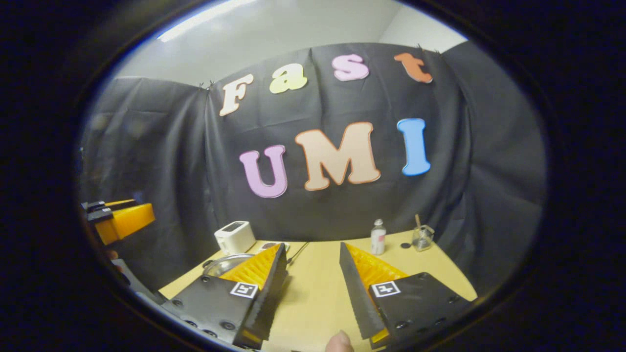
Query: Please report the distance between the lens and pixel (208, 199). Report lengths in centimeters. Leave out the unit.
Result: 82.5
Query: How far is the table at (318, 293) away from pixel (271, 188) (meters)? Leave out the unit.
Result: 0.597
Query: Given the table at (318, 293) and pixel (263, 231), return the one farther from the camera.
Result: pixel (263, 231)
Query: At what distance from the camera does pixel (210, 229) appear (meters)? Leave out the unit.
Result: 0.753
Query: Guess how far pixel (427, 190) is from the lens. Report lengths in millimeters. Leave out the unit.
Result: 663
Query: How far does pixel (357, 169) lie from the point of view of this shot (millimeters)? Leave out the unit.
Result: 703
